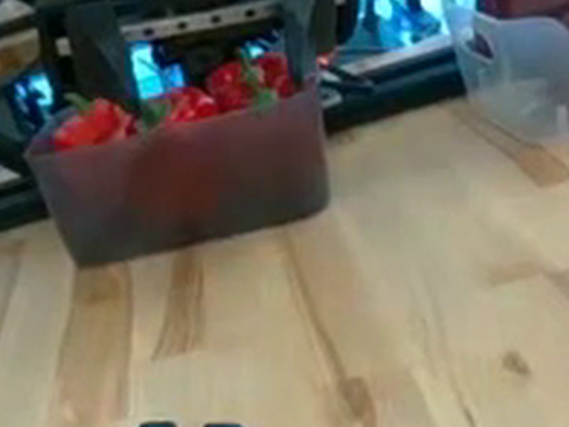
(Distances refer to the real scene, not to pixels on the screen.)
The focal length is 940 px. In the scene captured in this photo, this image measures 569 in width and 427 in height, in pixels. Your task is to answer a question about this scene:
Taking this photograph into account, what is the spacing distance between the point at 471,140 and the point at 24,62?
1371mm

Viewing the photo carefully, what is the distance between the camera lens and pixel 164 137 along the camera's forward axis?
1.934ft

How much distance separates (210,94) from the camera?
1.991 ft

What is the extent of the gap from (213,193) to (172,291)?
0.075 metres

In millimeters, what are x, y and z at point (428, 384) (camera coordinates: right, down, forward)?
(60, 74, 414)

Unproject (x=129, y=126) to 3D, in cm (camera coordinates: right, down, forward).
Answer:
(-10.1, -5.6, 60.9)

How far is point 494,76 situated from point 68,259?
31.4cm

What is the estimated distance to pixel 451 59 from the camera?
0.795m

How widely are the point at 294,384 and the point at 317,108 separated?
0.684 ft

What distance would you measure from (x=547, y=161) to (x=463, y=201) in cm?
6.4

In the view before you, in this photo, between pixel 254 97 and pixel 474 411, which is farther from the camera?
pixel 254 97

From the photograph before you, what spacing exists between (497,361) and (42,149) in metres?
0.327

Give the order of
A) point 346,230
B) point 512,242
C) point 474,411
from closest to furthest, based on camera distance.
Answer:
point 474,411 < point 512,242 < point 346,230

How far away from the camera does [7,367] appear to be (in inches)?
20.56

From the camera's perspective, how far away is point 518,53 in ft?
2.099

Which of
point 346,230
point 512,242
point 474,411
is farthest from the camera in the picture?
point 346,230

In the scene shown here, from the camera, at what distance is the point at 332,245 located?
567 mm

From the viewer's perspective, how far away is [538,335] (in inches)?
16.99

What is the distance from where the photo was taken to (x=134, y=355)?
1.643 feet

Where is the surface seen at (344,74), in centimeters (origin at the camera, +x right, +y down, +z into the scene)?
(4.4, -11.1, 80.4)

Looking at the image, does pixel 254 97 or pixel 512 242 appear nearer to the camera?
pixel 512 242

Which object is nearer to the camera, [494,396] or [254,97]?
[494,396]

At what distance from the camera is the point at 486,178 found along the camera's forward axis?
602 millimetres
